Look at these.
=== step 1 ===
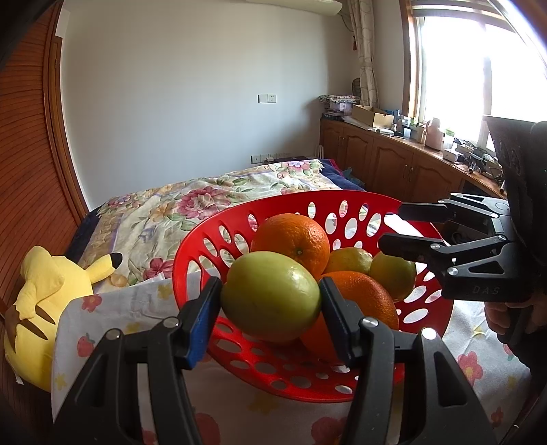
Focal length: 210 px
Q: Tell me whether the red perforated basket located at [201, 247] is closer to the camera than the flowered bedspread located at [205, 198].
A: yep
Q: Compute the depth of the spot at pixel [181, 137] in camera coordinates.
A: 62.8 in or so.
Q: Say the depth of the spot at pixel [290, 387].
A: It's roughly 3.7 in from the lens.
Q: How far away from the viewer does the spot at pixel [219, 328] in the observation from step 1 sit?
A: Roughly 5.4 in.
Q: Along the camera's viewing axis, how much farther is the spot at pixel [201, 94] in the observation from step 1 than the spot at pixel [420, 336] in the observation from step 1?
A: 54.3 in behind.
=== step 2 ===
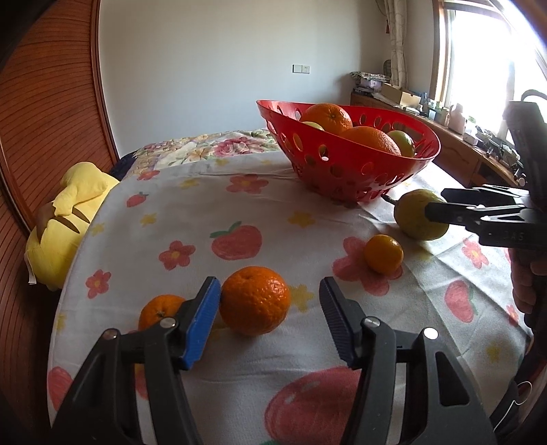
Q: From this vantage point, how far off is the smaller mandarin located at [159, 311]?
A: It's roughly 3.9 in from the lens.
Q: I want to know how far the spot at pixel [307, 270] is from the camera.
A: I'd say 6.7 in.
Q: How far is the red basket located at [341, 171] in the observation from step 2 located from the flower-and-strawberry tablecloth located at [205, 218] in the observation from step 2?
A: My estimate is 5.8 in.
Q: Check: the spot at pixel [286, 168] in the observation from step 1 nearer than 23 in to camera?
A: nope
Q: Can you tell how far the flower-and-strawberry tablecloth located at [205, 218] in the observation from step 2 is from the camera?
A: Depth: 8.6 in.
